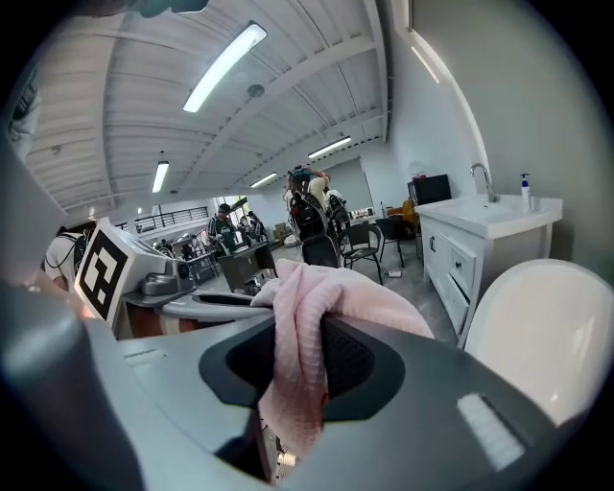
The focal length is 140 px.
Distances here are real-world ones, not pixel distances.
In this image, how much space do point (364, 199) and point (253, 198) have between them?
13.322 feet

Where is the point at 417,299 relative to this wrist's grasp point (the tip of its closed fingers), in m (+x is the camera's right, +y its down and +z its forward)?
(0.995, 0.454, 0.919)

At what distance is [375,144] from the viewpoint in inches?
145.99

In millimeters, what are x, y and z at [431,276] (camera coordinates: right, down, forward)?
(1075, 296, 981)

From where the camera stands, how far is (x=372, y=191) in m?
4.286

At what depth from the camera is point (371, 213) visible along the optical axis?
15.271 feet

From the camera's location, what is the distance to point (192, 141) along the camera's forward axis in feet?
5.731

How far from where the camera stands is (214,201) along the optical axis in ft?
15.664

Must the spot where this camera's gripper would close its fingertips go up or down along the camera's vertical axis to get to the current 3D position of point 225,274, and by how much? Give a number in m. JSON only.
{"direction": "down", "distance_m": 0.462}

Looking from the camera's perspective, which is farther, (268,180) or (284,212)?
(284,212)

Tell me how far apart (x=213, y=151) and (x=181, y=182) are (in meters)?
1.627

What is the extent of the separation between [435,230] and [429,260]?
1.213 ft

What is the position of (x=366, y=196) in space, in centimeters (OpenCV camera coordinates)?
(207.3, -154.9, 450.6)

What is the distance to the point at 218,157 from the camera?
2643mm

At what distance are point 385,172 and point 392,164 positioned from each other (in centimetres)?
33.8

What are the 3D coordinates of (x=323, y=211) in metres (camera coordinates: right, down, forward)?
(0.157, -0.260, 1.199)

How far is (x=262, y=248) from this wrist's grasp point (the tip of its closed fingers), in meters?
2.597

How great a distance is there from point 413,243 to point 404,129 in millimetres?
2081

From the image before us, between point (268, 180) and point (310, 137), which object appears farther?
point (268, 180)

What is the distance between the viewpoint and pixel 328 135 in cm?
291.6

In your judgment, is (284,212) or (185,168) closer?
(185,168)

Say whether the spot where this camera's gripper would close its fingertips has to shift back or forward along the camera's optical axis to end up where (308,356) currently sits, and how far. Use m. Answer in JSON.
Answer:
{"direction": "back", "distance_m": 0.025}

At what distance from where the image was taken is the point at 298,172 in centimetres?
126.7

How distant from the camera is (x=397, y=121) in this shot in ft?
6.643

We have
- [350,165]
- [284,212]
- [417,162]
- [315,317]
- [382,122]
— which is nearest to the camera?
[315,317]

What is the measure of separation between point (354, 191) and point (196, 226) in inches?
232.68

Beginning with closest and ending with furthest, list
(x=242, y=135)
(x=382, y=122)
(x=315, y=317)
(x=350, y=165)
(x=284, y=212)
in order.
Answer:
(x=315, y=317) < (x=242, y=135) < (x=382, y=122) < (x=350, y=165) < (x=284, y=212)
